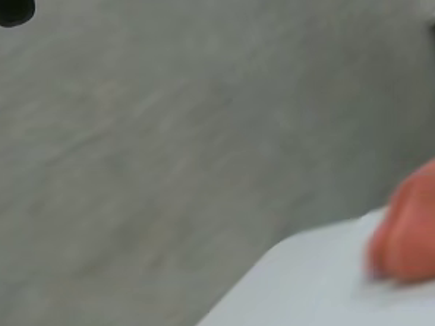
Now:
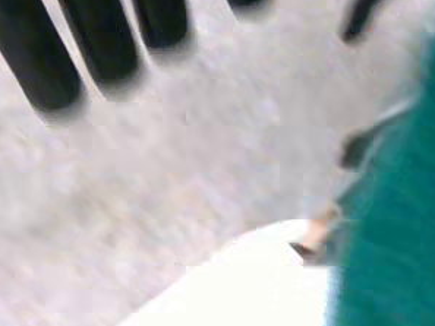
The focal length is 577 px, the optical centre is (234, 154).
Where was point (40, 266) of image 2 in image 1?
[99, 302]
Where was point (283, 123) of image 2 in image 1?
[299, 128]
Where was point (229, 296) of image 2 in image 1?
[278, 313]
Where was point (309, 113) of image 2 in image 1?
[322, 114]
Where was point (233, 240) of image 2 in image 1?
[266, 249]
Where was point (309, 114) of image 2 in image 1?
[322, 115]
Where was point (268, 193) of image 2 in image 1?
[293, 198]
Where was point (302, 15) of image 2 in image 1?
[305, 17]
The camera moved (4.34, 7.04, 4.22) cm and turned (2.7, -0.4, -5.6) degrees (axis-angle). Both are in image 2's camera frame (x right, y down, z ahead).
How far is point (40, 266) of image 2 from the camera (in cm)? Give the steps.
Match in image 1: (99, 302)
Lens distortion: small
Corrected for the turn = (99, 302) rotated by (-2.7, 0.4, 5.6) degrees = (86, 317)
Parallax in y = 317 - 266 = 51 px
Pixels from centre = 317 - 154 = 163 px
Depth = (focal length · move down - pixels from centre · move ahead) / parallax = (577 · 7.04 - 163 · 4.22) / 51 = (4062.08 - 687.86) / 51 = 3374.22 / 51 = 66.2 cm
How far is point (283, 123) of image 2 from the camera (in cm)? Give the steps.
Match in image 1: (299, 128)
Lens distortion: small
Corrected for the turn = (299, 128) rotated by (-2.7, 0.4, 5.6) degrees = (304, 162)
Parallax in y = 162 - 123 = 39 px
Pixels from centre = 162 - 154 = 8 px
Depth = (focal length · move down - pixels from centre · move ahead) / parallax = (577 · 7.04 - 8 · 4.22) / 39 = (4062.08 - 33.76) / 39 = 4028.32 / 39 = 103.3 cm
